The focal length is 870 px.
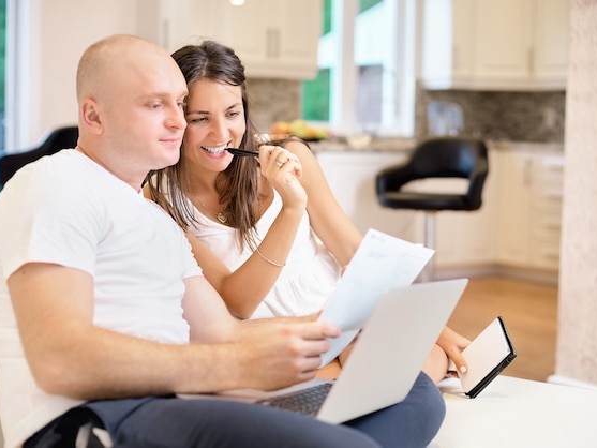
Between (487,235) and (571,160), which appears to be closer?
(571,160)

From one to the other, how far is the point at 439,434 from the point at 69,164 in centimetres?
88

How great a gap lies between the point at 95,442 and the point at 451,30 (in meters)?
5.55

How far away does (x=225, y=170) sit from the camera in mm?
2130

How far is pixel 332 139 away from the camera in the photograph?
233 inches

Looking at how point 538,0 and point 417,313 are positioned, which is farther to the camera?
point 538,0

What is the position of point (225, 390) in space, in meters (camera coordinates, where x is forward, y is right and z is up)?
(1.26, -0.11, -0.24)

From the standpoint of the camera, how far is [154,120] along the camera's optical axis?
1.41m

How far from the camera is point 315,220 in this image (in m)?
2.19

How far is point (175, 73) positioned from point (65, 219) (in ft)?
1.12

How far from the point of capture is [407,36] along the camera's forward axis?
21.4ft

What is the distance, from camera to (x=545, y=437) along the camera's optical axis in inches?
66.2

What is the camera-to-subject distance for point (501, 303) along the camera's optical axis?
5.36m

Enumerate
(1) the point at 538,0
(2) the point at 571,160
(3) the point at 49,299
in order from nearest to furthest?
(3) the point at 49,299
(2) the point at 571,160
(1) the point at 538,0

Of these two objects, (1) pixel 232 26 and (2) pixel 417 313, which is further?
(1) pixel 232 26

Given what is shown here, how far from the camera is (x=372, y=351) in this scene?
121cm

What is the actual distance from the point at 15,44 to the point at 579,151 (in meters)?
3.57

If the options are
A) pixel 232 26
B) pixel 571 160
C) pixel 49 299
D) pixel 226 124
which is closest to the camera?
pixel 49 299

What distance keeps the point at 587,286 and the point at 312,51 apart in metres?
2.90

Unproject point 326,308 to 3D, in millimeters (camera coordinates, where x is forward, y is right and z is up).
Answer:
(1243, 40, -121)

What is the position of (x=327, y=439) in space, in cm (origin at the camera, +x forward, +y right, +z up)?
(113, 4, -28)

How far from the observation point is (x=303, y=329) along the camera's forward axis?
125 cm

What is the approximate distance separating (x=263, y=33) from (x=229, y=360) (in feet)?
14.7
